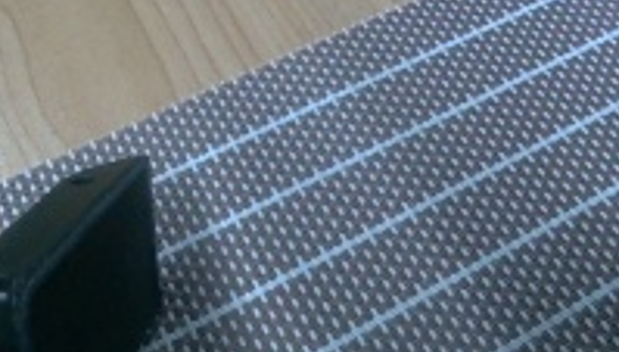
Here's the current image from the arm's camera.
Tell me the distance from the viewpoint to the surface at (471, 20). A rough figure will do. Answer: About 5 in from the camera.
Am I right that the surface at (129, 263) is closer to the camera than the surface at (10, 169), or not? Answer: Yes.
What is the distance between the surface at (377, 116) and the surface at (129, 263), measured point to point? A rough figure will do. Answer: 2 in or so.
